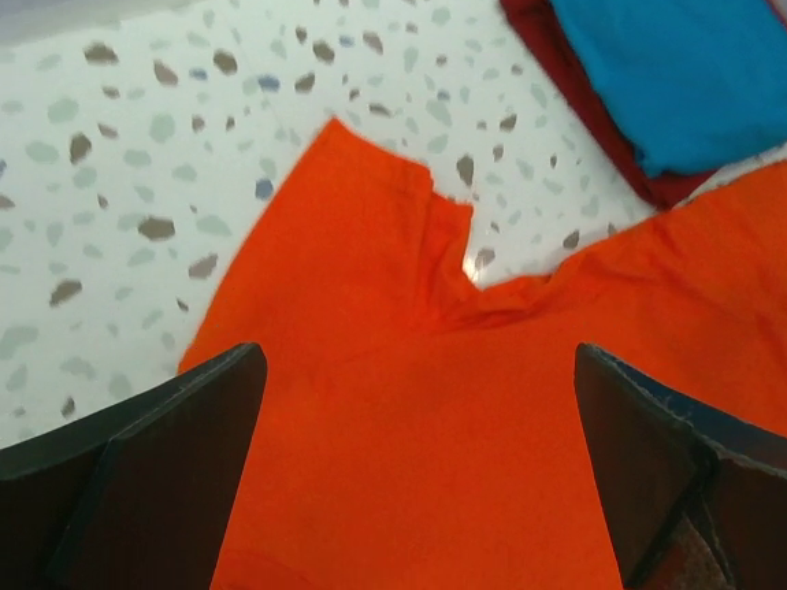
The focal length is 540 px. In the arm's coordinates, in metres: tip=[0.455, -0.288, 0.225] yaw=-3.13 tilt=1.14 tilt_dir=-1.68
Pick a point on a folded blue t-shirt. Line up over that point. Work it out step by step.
Folded blue t-shirt: at (691, 43)
Where the gripper would land: (346, 391)
Error right in the picture: about 0.256 m
Error up in the picture: about 0.275 m
Picture right, in the arm's axes = (cos(yaw), sin(yaw)) = (cos(-3.13), sin(-3.13)) = (-1.000, -0.012)
Picture up, in the arm's axes = (-sin(yaw), cos(yaw)) = (0.012, -1.000)
Move = error right * picture right + error up * picture up = 0.256 * (-1.000, -0.012) + 0.275 * (0.012, -1.000) = (-0.253, -0.278) m
New position = tip + move = (0.455, -0.288) + (-0.253, -0.278) = (0.202, -0.566) m
Distance to move = sqrt((-0.253)^2 + (-0.278)^2) = 0.376 m
Lined up before moving (within 0.02 m)? 0.376 >= 0.02, so no
